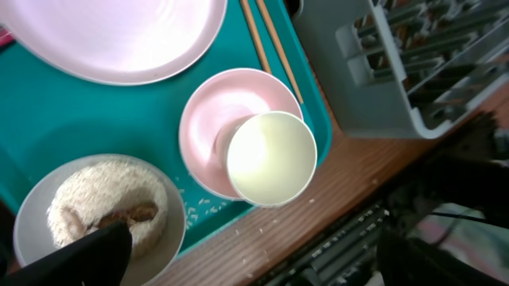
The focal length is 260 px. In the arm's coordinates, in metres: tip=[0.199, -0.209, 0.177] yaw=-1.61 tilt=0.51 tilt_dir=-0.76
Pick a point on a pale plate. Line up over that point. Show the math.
Pale plate: at (119, 42)
Where the gripper would land: (197, 168)
Offset right in the image ≈ -0.064 m
Offset up in the image ≈ 0.113 m
Image right, in the arm's axes = (cos(yaw), sin(yaw)) = (cos(-1.61), sin(-1.61)) = (-0.039, -0.999)
Image up, in the arm's axes = (-sin(yaw), cos(yaw)) = (0.999, -0.039)
Move = offset right × image right + offset up × image up = -0.064 × (-0.039, -0.999) + 0.113 × (0.999, -0.039) = (0.115, 0.060) m
New position = tip + move = (0.199, -0.209) + (0.115, 0.060) = (0.314, -0.149) m
Distance to move = √(0.115² + 0.060²) = 0.130 m
Already lined up (within 0.02 m)? 0.130 ≥ 0.02, so no
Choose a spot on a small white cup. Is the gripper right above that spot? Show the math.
Small white cup: at (281, 171)
Where the gripper would land: (197, 168)
Offset right in the image ≈ 0.074 m
Offset up in the image ≈ -0.003 m
Image right, in the arm's axes = (cos(yaw), sin(yaw)) = (cos(-1.61), sin(-1.61)) = (-0.039, -0.999)
Image up, in the arm's axes = (-sin(yaw), cos(yaw)) = (0.999, -0.039)
Move = offset right × image right + offset up × image up = 0.074 × (-0.039, -0.999) + (-0.003) × (0.999, -0.039) = (-0.006, -0.074) m
New position = tip + move = (0.199, -0.209) + (-0.006, -0.074) = (0.193, -0.283) m
Distance to move = √((-0.006)² + (-0.074)²) = 0.074 m
Lined up (within 0.02 m)? 0.074 ≥ 0.02, so no
